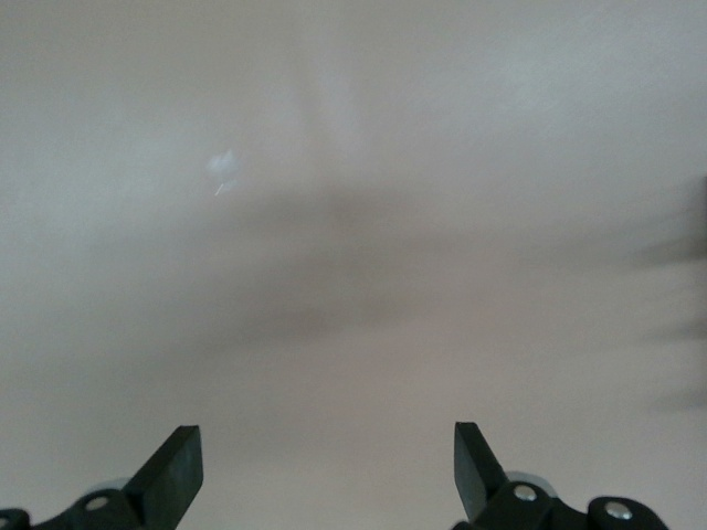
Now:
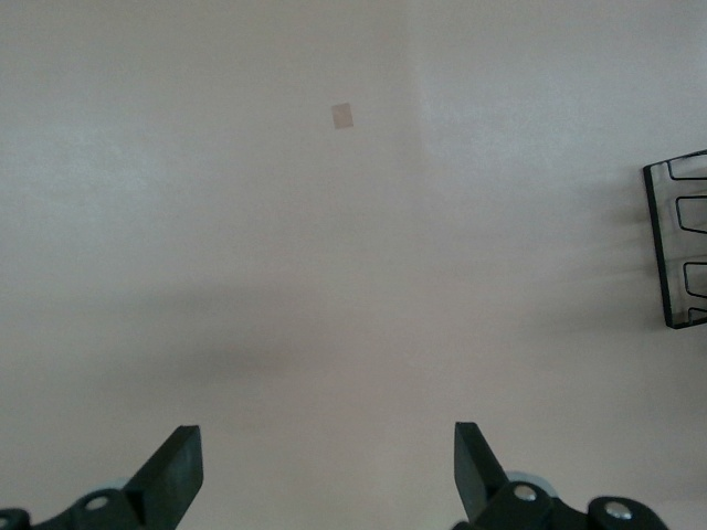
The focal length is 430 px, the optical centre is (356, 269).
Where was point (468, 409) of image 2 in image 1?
[448, 513]
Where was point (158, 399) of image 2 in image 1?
hidden
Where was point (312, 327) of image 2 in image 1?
[240, 432]
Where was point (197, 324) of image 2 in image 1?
[111, 435]
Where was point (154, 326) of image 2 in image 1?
[66, 440]
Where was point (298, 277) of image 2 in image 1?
[211, 378]
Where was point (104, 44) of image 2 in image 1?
out of view
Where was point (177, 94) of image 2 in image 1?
[14, 174]
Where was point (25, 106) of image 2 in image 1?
out of view
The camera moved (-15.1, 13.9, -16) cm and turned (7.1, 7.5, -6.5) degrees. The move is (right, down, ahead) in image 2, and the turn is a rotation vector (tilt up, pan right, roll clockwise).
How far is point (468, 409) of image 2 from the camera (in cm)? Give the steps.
In image 1: (448, 513)
Lens distortion: small
With the camera's turn undone = (448, 513) rotated by (-7.1, -7.5, 6.5) degrees = (363, 591)
Disparity in y = 591 - 409 = 182 px
Pixels from centre = 591 - 269 = 322 px
Depth = (focal length * move down - pixels from centre * move ahead) / disparity = (430 * 13.9 - 322 * (-16)) / 182 = (5977 - (-5152)) / 182 = 11129 / 182 = 61.1 cm
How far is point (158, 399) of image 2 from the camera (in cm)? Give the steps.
In image 1: hidden, so can't triangulate
Estimated depth ~ 60.3 cm
